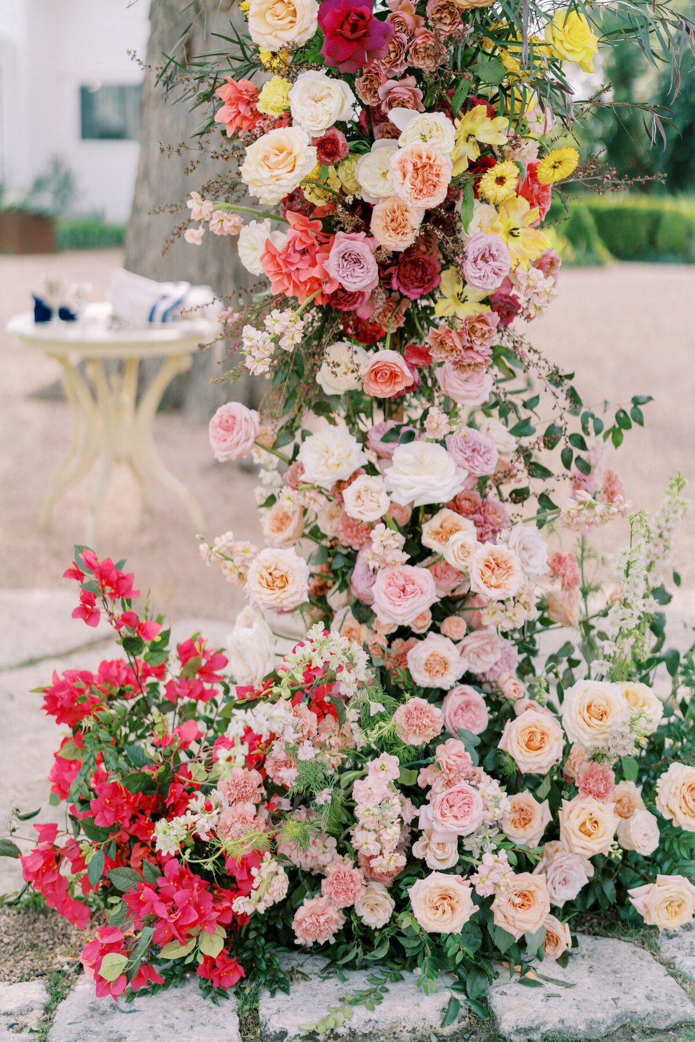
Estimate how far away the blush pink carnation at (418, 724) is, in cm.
157.0
